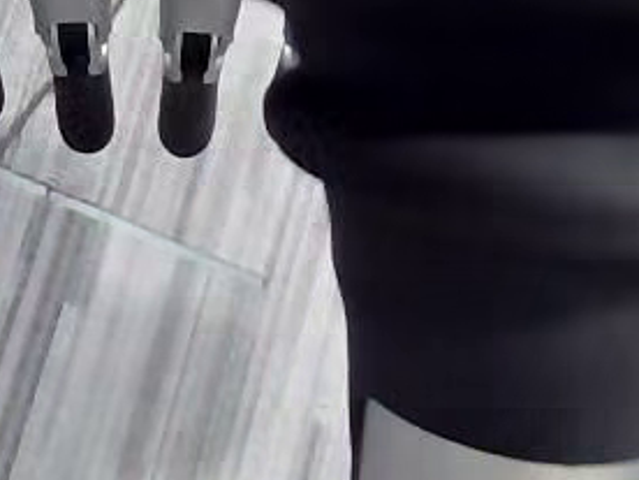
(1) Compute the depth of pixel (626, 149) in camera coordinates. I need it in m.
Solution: ~0.046 meters.
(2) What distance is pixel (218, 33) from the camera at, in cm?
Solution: ~14.3 centimeters.
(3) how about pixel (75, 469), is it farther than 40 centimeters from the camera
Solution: Yes.
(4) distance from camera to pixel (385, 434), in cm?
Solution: ~6.1 centimeters.
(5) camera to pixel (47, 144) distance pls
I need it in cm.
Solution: ~62.9 centimeters.
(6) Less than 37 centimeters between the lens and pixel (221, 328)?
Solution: No.
